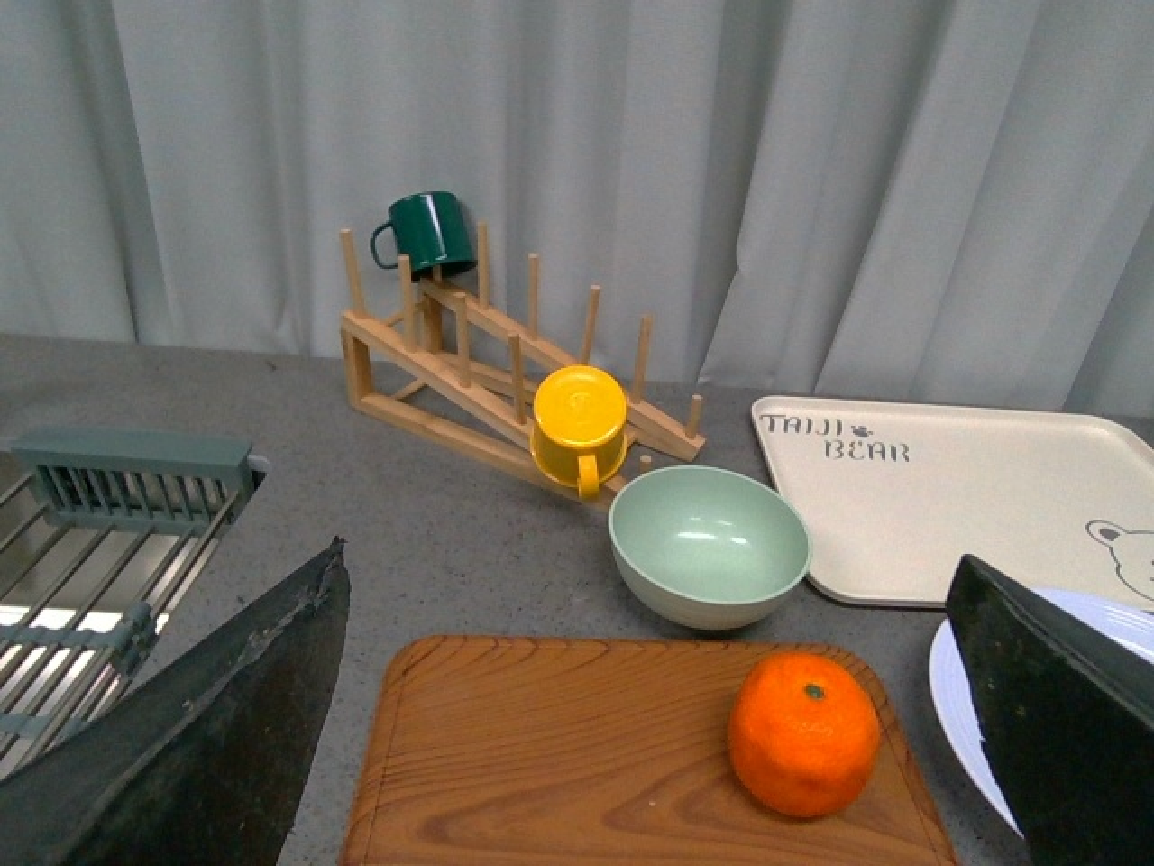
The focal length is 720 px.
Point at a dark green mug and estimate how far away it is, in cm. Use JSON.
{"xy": [426, 221], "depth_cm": 66.9}
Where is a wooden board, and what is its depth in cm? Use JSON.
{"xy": [518, 749], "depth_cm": 39.4}
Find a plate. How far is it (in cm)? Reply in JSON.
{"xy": [1124, 623], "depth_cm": 47.3}
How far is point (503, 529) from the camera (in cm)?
56.2
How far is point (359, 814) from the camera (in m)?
0.359
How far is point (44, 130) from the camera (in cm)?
66.2
